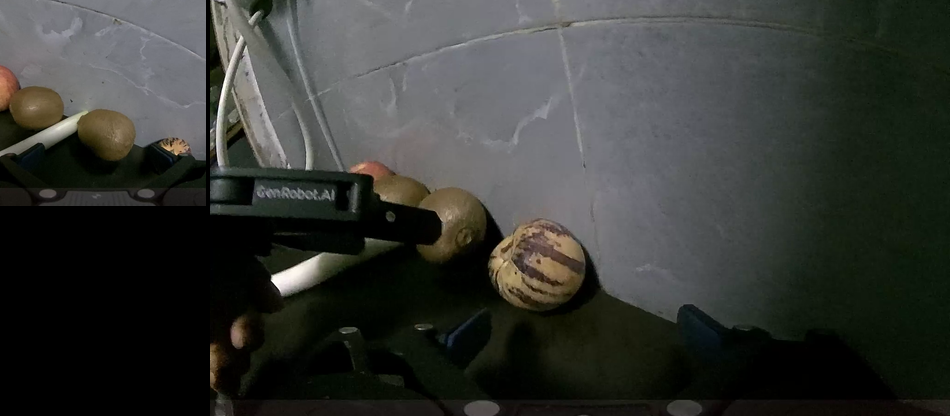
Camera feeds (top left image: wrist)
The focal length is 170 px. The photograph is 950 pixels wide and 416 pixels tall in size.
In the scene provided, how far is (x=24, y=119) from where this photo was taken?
0.176m

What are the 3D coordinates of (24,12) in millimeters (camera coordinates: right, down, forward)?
(-86, -101, 152)

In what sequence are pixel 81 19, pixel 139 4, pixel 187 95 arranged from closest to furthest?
pixel 139 4
pixel 81 19
pixel 187 95

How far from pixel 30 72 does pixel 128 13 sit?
5.67 inches

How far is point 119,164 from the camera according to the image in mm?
198

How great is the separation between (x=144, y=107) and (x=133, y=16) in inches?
4.09

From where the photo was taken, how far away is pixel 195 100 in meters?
0.168

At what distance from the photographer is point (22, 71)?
0.208 metres

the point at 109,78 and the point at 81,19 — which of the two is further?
the point at 109,78

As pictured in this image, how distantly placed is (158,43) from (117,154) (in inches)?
4.77

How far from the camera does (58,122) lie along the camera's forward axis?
0.206 m

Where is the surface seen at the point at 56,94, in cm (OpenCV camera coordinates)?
(-5.9, -1.0, 20.9)

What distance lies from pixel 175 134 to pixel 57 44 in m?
0.183

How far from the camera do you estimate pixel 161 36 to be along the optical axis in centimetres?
13.8

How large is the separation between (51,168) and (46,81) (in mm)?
108

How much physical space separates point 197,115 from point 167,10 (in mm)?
124

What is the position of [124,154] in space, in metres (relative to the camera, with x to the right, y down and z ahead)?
(0.024, 0.057, 0.181)

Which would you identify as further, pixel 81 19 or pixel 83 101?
pixel 83 101

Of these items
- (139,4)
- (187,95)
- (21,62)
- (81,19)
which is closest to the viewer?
(139,4)

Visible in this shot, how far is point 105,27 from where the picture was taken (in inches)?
5.77

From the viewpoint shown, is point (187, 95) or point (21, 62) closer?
point (187, 95)

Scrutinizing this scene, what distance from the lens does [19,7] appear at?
14.9cm

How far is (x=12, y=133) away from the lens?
0.613ft
